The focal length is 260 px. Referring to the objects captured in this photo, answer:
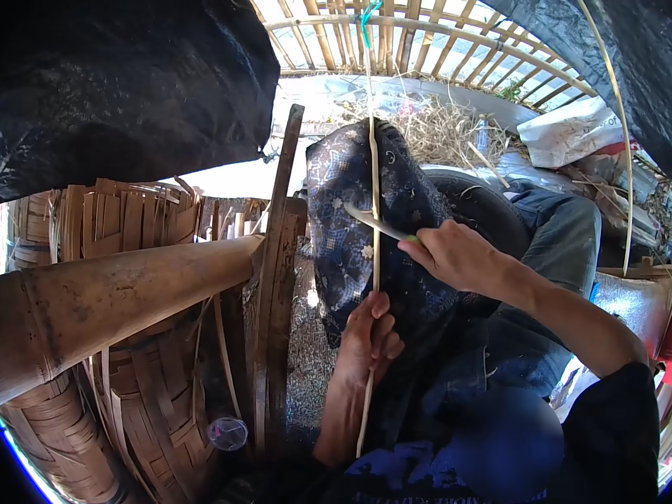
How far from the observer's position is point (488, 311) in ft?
1.303

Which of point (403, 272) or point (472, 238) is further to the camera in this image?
point (403, 272)

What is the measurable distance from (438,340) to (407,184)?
22.0 centimetres

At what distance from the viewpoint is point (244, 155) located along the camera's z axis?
710 mm

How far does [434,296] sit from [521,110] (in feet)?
3.565

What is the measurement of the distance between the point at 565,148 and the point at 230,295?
130.1 centimetres

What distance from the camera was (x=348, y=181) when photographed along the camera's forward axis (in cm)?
35.7

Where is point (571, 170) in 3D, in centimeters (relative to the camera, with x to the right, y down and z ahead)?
(108.8, -37.0, 77.5)

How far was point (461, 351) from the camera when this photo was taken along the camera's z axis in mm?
294

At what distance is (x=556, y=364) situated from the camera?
0.259 metres

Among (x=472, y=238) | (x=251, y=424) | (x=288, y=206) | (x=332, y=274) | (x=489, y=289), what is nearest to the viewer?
(x=489, y=289)

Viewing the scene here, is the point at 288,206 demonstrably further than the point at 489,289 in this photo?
Yes

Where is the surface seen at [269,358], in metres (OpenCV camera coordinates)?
(-0.139, 0.219, 0.488)

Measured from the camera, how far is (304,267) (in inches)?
18.63

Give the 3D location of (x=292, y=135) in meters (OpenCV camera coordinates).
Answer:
(-0.080, -0.204, 0.420)

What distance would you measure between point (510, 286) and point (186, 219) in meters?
0.503

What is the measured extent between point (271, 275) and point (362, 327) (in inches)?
9.50

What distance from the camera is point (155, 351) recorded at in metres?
0.315

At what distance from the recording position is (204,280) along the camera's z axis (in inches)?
11.65

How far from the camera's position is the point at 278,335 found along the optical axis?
1.575 feet

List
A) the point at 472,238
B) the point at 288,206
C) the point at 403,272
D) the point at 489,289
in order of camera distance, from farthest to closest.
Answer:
the point at 288,206
the point at 403,272
the point at 472,238
the point at 489,289

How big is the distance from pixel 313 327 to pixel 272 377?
15.3cm
